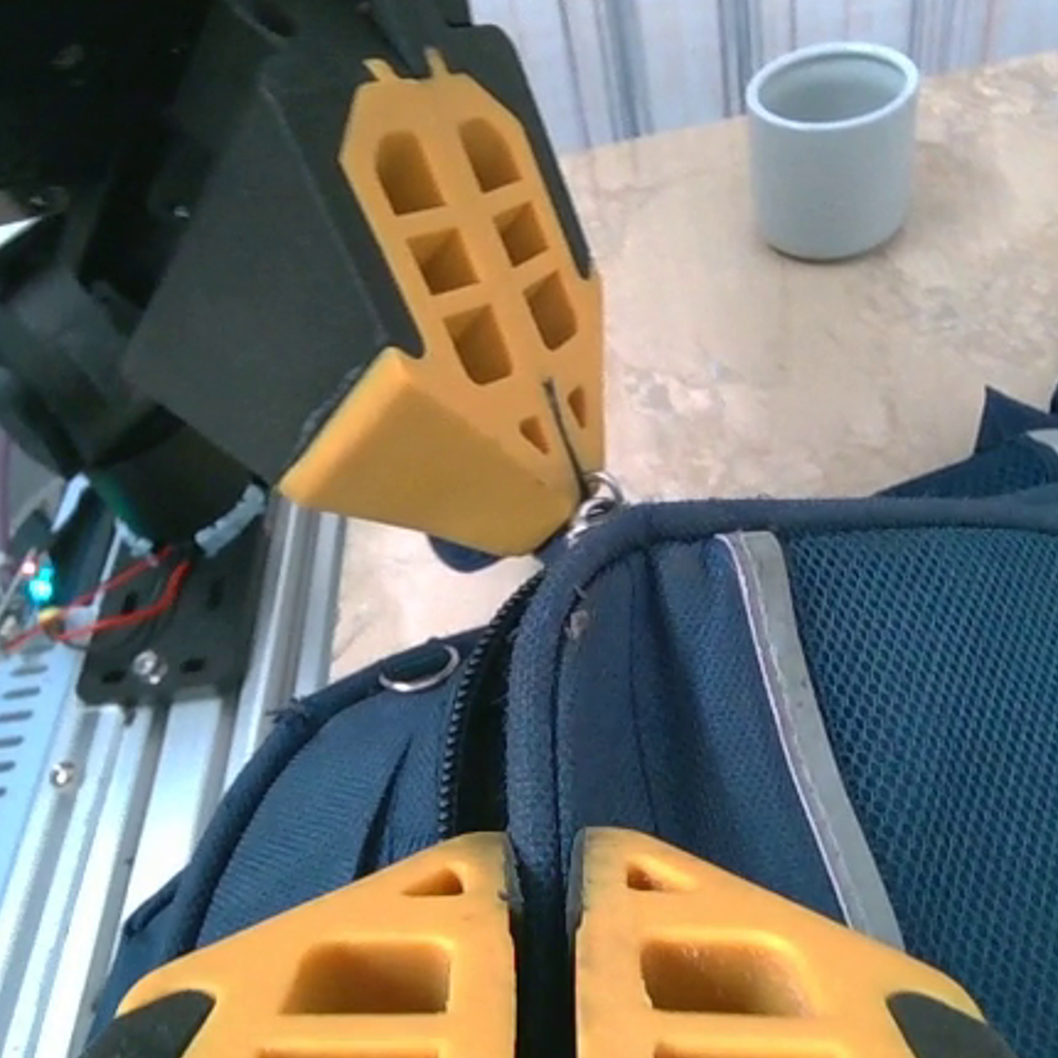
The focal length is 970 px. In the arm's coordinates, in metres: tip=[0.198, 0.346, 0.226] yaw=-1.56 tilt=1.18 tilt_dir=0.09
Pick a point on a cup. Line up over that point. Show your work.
Cup: at (855, 124)
Spot straight below the gripper: below the picture
Offset right in the picture ≈ 0.107 m
Offset up in the picture ≈ 0.366 m
Picture right, in the arm's axes = (cos(yaw), sin(yaw)) = (cos(-1.56), sin(-1.56)) = (0.011, -1.000)
Picture up, in the arm's axes = (-sin(yaw), cos(yaw)) = (1.000, 0.011)
Move = offset right × picture right + offset up × picture up = 0.107 × (0.011, -1.000) + 0.366 × (1.000, 0.011) = (0.367, -0.103) m
New position = tip + move = (0.198, 0.346) + (0.367, -0.103) = (0.565, 0.243) m
Distance to move = √(0.367² + (-0.103)²) = 0.381 m
Lined up to begin with (within 0.02 m)? 0.381 ≥ 0.02, so no
